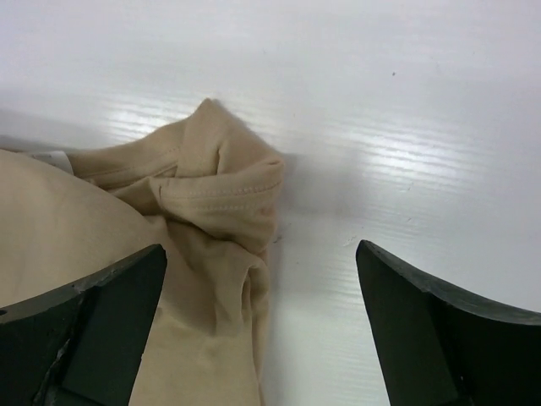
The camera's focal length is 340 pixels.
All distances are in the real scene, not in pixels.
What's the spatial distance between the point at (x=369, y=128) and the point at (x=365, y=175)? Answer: 26 millimeters
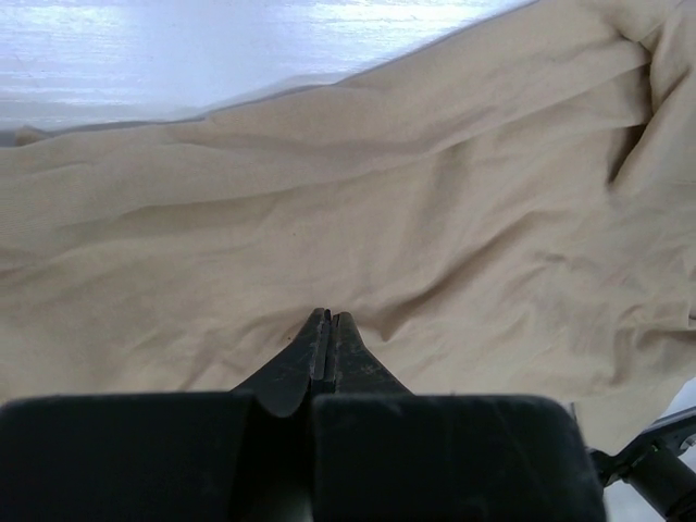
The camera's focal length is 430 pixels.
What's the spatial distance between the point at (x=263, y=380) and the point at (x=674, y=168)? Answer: 302 millimeters
